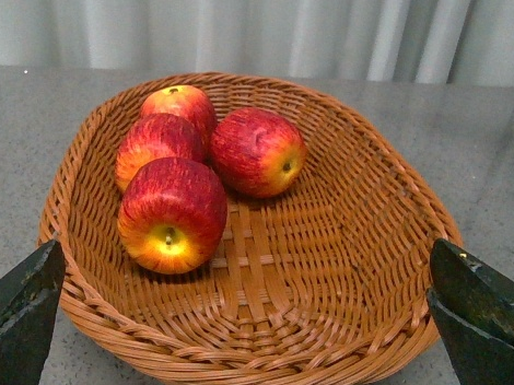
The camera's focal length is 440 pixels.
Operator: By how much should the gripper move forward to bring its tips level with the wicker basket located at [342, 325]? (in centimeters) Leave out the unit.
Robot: 8.7
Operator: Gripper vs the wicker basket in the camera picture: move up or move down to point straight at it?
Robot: down
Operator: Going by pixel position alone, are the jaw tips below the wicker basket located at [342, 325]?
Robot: no
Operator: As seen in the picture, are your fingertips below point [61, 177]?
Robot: yes
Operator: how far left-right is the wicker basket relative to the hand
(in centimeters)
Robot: 7.2 right
